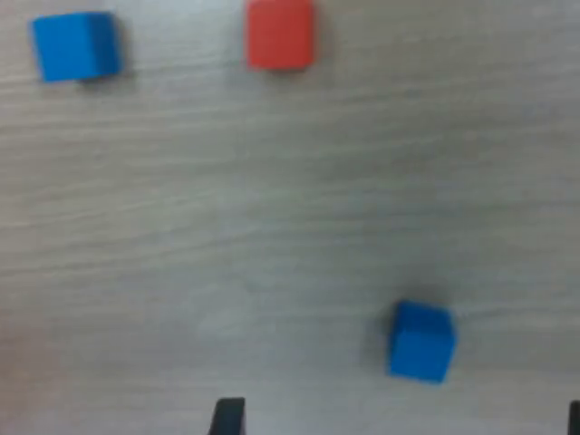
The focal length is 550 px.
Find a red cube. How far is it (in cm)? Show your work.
Location: (281, 24)
Edge pixels: (246, 34), (314, 34)
Size in pixels = 314 - 246 = 68 px
True size ~ 2.7 cm
Depth = focal length * true size / size in pixels = 550 * 2.7 / 68 = 21.8 cm
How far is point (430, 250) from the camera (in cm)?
26.3
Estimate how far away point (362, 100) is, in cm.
24.6
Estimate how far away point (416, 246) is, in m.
0.263
